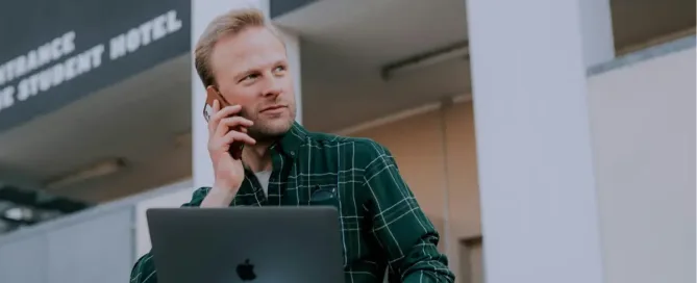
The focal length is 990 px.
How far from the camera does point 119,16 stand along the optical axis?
22.1 feet

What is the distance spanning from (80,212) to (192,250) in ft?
18.3

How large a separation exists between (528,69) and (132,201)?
3.15 m

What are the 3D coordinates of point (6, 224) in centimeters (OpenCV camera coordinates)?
(-297, 72, 858)

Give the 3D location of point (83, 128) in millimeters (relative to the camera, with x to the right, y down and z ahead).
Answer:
(-2062, -101, 7684)

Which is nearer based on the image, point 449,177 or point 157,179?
point 449,177

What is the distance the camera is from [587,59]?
4.32 metres

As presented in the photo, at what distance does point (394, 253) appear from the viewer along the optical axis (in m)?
1.60

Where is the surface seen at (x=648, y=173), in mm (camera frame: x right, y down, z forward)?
(1203, 127, 3955)

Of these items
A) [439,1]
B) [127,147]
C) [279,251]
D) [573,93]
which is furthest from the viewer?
[127,147]

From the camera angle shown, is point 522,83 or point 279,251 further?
point 522,83

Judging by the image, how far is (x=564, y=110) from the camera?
170 inches

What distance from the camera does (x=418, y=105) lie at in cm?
714

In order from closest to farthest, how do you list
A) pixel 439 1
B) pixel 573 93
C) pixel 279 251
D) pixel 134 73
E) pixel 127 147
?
pixel 279 251
pixel 573 93
pixel 439 1
pixel 134 73
pixel 127 147

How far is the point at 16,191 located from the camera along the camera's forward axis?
855 centimetres

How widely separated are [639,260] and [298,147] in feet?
8.48

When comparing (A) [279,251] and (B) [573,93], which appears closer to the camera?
(A) [279,251]

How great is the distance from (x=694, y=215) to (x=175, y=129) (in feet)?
16.3

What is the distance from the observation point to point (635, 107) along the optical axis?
4070 millimetres

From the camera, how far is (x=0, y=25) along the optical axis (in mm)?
7887

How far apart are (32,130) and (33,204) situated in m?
1.24

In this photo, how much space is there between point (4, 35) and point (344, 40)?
3388 mm

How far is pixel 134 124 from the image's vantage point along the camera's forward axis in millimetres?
7699
